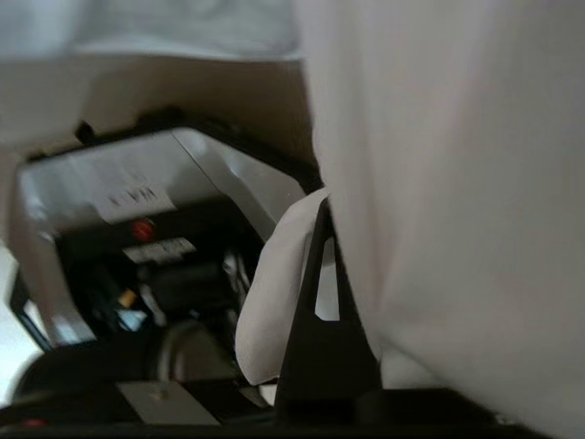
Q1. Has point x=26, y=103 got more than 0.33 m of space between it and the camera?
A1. yes

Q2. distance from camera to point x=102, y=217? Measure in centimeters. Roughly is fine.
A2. about 56 cm

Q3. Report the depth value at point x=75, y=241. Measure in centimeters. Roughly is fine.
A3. about 59 cm

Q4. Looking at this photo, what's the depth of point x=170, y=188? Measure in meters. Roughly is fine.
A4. about 0.53 m

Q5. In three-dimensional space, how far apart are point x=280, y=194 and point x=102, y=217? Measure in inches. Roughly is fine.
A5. about 10 in

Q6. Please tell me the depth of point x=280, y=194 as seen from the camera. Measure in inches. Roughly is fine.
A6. about 21 in

